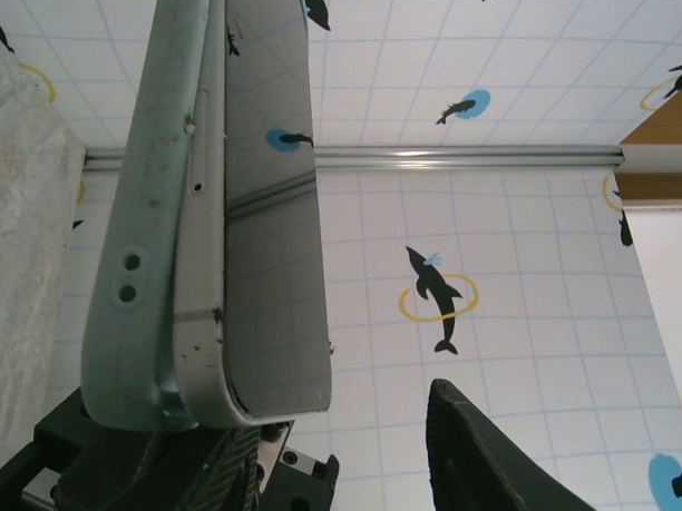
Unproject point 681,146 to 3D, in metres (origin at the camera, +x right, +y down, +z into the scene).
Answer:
(0.957, -0.307, 1.222)

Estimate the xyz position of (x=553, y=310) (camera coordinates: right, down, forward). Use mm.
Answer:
(357, 92, 733)

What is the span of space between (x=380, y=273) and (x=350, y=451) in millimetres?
276

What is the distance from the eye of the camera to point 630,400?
27.39 inches

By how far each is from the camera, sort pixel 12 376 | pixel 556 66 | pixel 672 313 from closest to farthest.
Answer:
1. pixel 12 376
2. pixel 556 66
3. pixel 672 313

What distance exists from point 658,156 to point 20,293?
1.480m

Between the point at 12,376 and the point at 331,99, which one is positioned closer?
the point at 12,376

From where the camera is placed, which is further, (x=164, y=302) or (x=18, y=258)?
(x=18, y=258)

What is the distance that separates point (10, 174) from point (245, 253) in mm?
544

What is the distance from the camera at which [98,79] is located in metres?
0.576

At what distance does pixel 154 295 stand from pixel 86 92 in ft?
2.155

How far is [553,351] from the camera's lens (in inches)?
27.93

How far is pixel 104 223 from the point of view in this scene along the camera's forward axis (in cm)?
70.7

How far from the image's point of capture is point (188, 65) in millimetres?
94

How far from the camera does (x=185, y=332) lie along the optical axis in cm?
7.3

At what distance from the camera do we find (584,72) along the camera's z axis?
63.5 centimetres

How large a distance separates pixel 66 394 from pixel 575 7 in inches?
33.25

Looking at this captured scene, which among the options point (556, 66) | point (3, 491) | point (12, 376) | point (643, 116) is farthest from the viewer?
point (643, 116)

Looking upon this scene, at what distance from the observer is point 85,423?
0.500 ft

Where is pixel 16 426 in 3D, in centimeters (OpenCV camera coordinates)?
(-36.9, 19.5, 48.8)

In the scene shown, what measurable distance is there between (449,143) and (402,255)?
0.222 m

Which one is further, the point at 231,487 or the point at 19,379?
the point at 19,379

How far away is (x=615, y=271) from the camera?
2.524 feet
